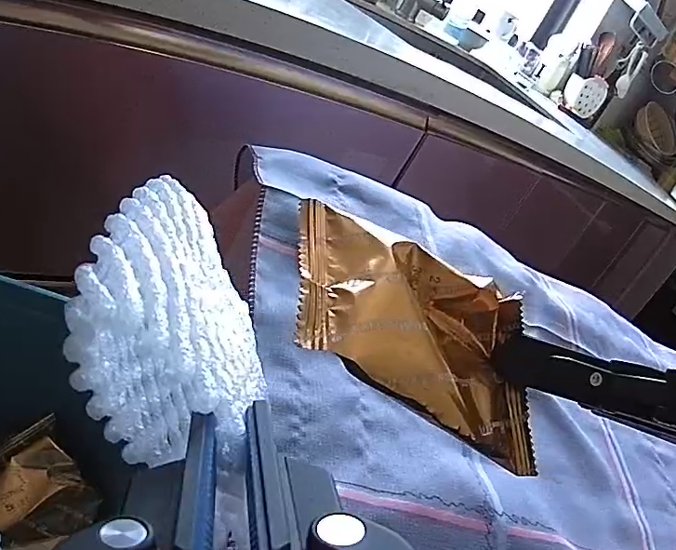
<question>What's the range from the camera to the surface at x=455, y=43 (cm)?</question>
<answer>127.6 cm</answer>
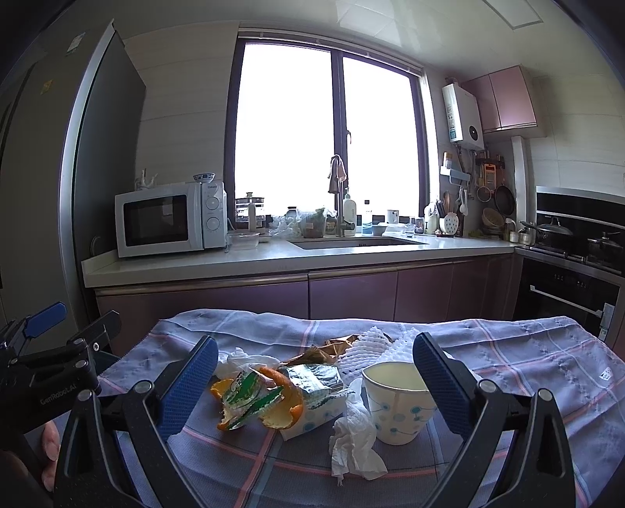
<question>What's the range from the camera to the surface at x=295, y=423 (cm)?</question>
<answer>18.1 cm</answer>
